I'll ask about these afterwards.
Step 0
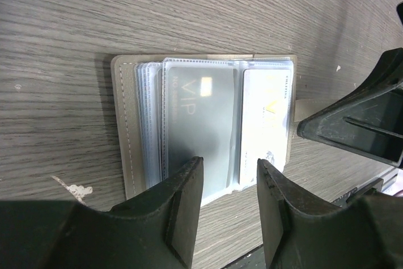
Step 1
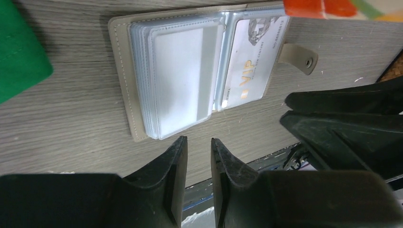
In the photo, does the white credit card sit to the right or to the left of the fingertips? Right.
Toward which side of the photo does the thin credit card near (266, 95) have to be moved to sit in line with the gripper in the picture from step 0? Left.
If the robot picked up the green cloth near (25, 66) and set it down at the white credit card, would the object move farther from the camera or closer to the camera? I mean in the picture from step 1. Farther.
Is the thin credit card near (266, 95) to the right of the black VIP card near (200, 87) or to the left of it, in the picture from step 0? Right.
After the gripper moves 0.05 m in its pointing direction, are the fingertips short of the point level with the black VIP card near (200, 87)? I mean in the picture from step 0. No.
